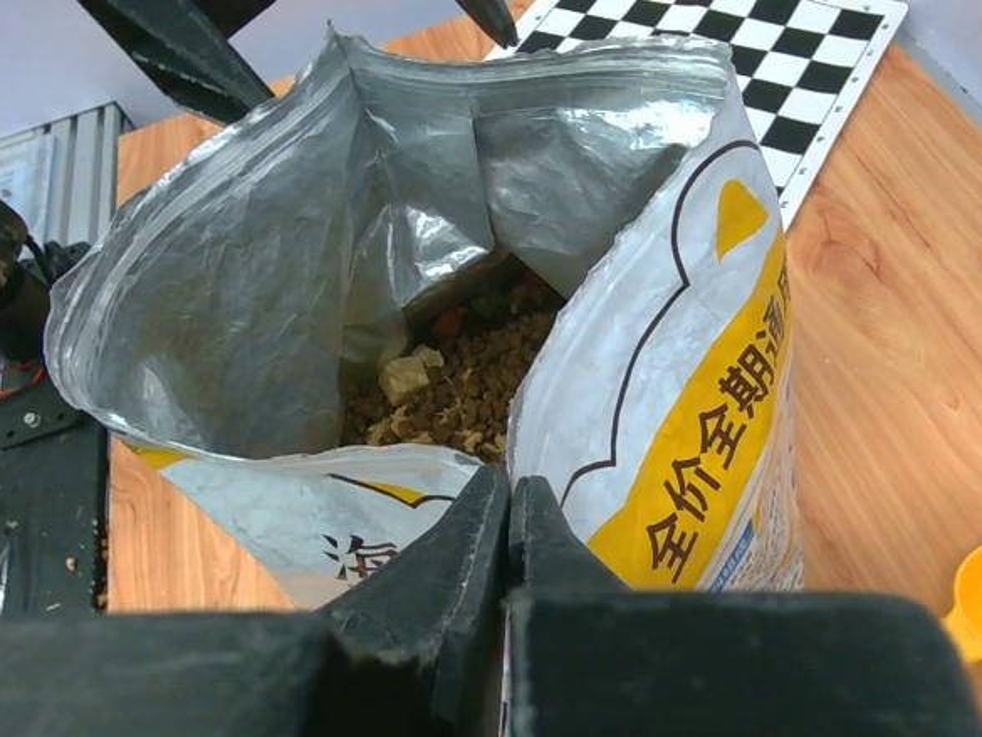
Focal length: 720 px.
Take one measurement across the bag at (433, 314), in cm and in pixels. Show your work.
True size ≈ 19.2 cm
Endpoints: (47, 328), (790, 302)
Size in the image = √((790 - 47)² + (328 - 302)²) = 743 px
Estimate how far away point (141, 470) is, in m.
0.519
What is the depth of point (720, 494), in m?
0.182
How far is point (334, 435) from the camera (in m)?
0.285
